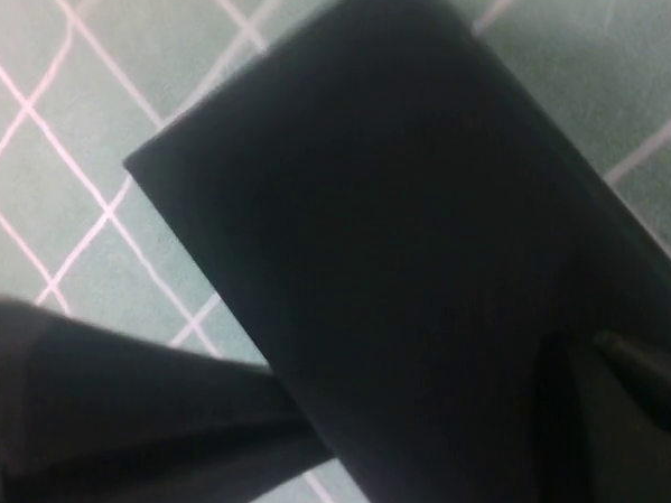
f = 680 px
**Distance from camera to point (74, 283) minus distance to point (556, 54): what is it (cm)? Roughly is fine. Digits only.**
8

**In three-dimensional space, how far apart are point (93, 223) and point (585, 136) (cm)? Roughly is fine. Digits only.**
18

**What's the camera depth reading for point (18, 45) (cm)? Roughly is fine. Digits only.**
27

